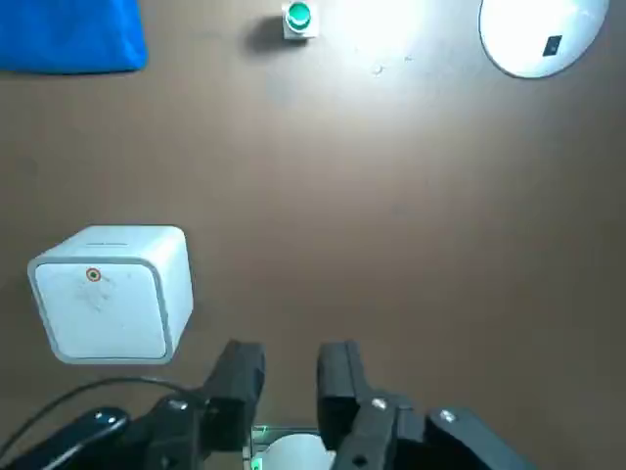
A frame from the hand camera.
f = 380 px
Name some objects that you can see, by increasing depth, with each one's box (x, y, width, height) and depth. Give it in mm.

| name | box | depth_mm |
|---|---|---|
| green push button | [287, 2, 24, 30] | 368 |
| white cube box | [282, 2, 38, 39] | 384 |
| blue cloth | [0, 0, 147, 73] | 407 |
| white cube box | [27, 225, 166, 139] | 435 |
| white round object | [479, 0, 130, 78] | 436 |

